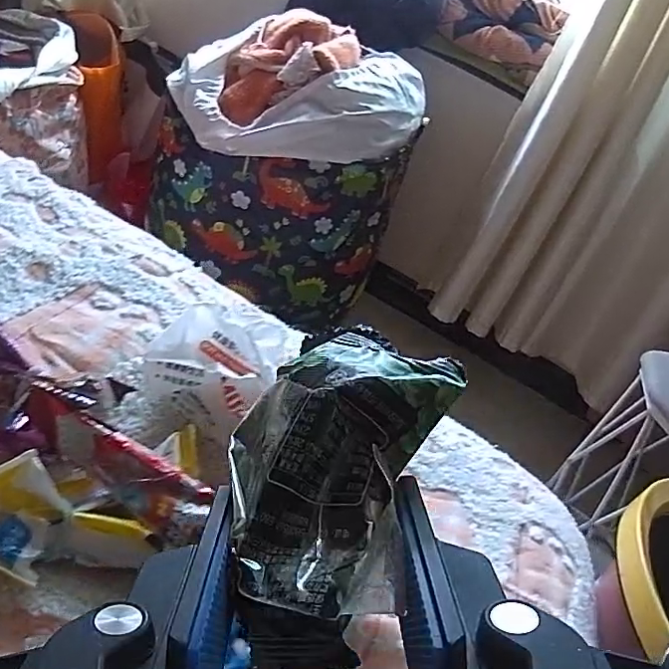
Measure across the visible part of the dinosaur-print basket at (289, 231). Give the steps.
Real size ≈ 49.4 cm
Edge pixels: (152, 195), (383, 231)
Apparent size = √((383 - 152)² + (231 - 195)²) = 234 px
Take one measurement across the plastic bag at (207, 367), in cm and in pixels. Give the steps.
Real size ≈ 5.7 cm
Edge pixels: (178, 412), (242, 316)
Apparent size = √((242 - 178)² + (412 - 316)²) = 115 px
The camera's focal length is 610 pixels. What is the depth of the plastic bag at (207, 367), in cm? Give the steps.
Depth = focal length × real size / apparent size = 610 × 5.7 / 115 = 30.2 cm
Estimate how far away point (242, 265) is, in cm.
121.6
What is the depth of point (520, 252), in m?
1.29
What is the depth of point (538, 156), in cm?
116.8
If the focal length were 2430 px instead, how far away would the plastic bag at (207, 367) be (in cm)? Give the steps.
Depth = focal length × real size / apparent size = 2430 × 5.7 / 115 = 120.4 cm
